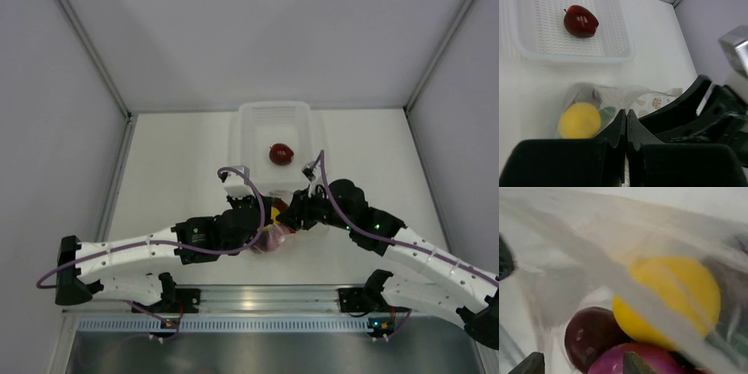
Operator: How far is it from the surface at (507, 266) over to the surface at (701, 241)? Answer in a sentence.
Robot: Going straight from the surface at (507, 266) to the surface at (701, 241) covers 27 cm.
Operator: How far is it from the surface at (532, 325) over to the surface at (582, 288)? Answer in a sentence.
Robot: Going straight from the surface at (532, 325) to the surface at (582, 288) covers 9 cm.
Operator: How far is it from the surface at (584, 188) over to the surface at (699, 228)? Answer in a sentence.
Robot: Going straight from the surface at (584, 188) to the surface at (699, 228) covers 17 cm.
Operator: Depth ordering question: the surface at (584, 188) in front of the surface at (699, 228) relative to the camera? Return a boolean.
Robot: false
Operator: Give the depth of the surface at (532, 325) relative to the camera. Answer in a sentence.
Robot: From where the picture was taken, the surface at (532, 325) is about 42 cm away.
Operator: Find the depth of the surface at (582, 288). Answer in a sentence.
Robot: The surface at (582, 288) sits 39 cm from the camera.
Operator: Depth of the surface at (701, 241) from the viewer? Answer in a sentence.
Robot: The scene depth at the surface at (701, 241) is 35 cm.
